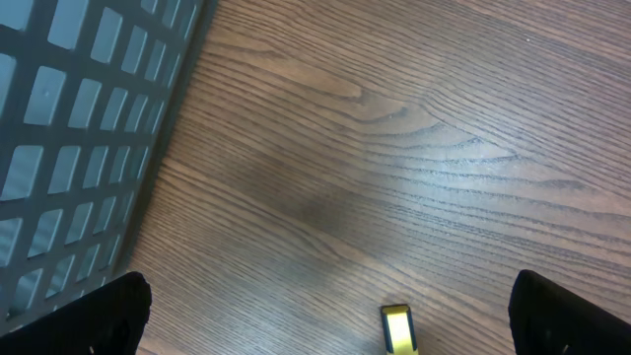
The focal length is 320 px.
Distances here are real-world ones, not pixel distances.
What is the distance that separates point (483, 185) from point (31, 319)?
0.316 metres

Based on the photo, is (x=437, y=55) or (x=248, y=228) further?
(x=248, y=228)

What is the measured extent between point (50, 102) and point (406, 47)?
234 mm

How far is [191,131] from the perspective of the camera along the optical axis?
0.282 m

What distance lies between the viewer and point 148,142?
0.236m

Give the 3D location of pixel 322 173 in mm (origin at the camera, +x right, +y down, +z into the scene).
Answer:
(5, -5, 270)

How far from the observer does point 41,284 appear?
18.1cm

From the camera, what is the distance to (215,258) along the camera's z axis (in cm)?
28.5

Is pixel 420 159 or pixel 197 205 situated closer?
pixel 420 159

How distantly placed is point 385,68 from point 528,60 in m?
0.110

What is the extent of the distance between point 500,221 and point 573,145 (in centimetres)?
8.0

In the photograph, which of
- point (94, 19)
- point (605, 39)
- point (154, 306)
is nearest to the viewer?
point (94, 19)

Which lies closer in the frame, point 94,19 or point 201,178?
point 94,19

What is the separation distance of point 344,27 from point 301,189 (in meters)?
0.139

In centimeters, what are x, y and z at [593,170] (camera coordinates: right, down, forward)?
(21.3, -0.6, 24.4)

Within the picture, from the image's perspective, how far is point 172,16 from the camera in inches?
8.09

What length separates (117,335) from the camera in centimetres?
8.2

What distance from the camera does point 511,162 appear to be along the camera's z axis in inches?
9.88

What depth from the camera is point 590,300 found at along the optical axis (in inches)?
9.81

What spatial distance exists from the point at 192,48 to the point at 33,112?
15.2 cm

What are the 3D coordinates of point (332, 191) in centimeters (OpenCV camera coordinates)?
(1.3, 1.1, 26.9)

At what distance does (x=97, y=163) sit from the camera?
18.8 cm

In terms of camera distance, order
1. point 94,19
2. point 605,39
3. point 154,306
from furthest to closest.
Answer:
1. point 154,306
2. point 605,39
3. point 94,19
